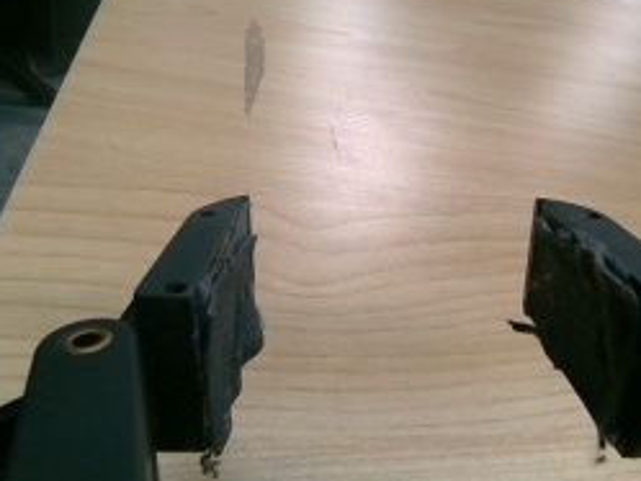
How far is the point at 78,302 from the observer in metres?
0.151

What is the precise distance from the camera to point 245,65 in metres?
0.261

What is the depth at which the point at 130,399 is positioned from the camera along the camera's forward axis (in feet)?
0.196

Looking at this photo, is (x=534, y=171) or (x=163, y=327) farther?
(x=534, y=171)

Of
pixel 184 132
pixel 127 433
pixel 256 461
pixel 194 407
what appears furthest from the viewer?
pixel 184 132

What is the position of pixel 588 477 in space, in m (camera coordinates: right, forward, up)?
(0.069, 0.142, -0.061)

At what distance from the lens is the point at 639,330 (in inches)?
2.88

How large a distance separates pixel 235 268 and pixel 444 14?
330 millimetres

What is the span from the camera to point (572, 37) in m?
0.380

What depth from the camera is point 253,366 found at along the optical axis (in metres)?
0.148

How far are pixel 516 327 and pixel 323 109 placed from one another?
12.9cm

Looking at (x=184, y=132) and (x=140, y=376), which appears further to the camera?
(x=184, y=132)

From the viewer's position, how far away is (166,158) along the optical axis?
7.94 inches

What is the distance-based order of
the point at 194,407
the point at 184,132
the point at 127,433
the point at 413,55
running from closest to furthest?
1. the point at 127,433
2. the point at 194,407
3. the point at 184,132
4. the point at 413,55

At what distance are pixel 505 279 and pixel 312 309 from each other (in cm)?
7.2

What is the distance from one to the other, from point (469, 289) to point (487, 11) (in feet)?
0.904

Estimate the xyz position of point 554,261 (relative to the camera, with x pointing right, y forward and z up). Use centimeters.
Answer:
(4.1, 9.6, -0.4)

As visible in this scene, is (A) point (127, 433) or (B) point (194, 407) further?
(B) point (194, 407)

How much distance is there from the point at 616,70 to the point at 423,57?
5.57 inches

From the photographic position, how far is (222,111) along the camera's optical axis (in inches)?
9.09

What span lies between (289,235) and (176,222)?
0.120 feet

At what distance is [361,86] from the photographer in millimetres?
270

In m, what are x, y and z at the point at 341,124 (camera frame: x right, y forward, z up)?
(0.009, 0.241, 0.050)
